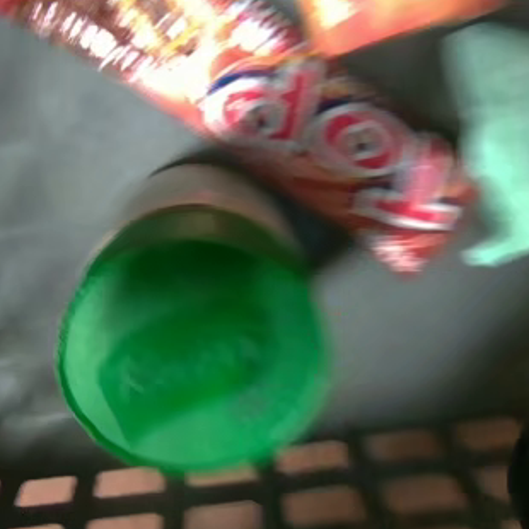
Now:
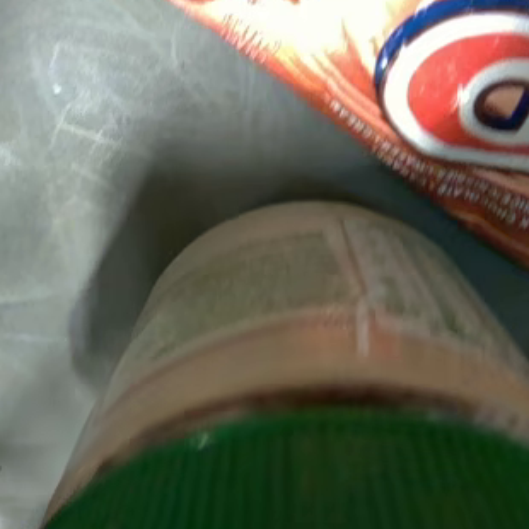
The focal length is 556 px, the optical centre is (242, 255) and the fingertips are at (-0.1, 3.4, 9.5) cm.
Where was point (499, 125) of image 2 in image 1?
[262, 126]
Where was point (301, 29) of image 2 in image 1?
[170, 86]
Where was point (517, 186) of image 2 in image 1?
[276, 154]
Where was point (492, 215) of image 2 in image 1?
[270, 169]
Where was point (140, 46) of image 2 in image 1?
[95, 97]
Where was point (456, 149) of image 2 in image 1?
[247, 137]
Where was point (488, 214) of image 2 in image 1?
[269, 169]
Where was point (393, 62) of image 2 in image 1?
[213, 99]
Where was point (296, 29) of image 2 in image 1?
[168, 86]
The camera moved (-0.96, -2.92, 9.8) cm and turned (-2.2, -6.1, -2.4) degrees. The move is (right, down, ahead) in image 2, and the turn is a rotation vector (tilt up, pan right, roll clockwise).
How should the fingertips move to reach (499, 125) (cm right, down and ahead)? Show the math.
Match in image 1: (262, 126)
Lens distortion: small
Without the rotation = (262, 126) rotated by (2.2, 6.1, 2.4) degrees = (328, 104)
Shift in x = 328 − 499 = -171 px
Pixels from centre = 328 − 242 = 86 px
Depth = (focal length × move right − pixels from centre × move ahead) ÷ shift = (556 × (-0.96) − 86 × 9.8) ÷ (-171) = (-533.76 − 842.8) ÷ (-171) = -1376.56 ÷ (-171) = 8.1 cm
Right of the camera = (x − centre x) × depth ÷ focal length = (499 − 242) × 8.1 ÷ 556 = 3.7 cm
Down from the camera = (y − centre y) × depth ÷ focal length = (125 − 255) × 8.1 ÷ 556 = -1.9 cm
From the fingertips = (right, down, depth) − fingertips = (3.7, -1.9, 8.1) − (-0.1, 3.4, 9.5) = (3.8, -5.3, -1.4) cm
Between the fingers? no
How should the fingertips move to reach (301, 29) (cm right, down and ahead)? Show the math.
Match in image 1: (170, 86)
Lens distortion: small
Without the rotation = (170, 86) rotated by (2.2, 6.1, 2.4) degrees = (237, 62)
Shift in x = 237 − 301 = -64 px
Pixels from centre = 237 − 242 = -5 px
Depth = (focal length × move right − pixels from centre × move ahead) ÷ shift = (556 × (-0.96) − (-5) × 9.8) ÷ (-64) = (-533.76 − (-49)) ÷ (-64) = -484.76 ÷ (-64) = 7.6 cm
Right of the camera = (x − centre x) × depth ÷ focal length = (301 − 242) × 7.6 ÷ 556 = 0.8 cm
Down from the camera = (y − centre y) × depth ÷ focal length = (29 − 255) × 7.6 ÷ 556 = -3.1 cm
From the fingertips = (right, down, depth) − fingertips = (0.8, -3.1, 7.6) − (-0.1, 3.4, 9.5) = (0.9, -6.5, -1.9) cm
Between the fingers? no
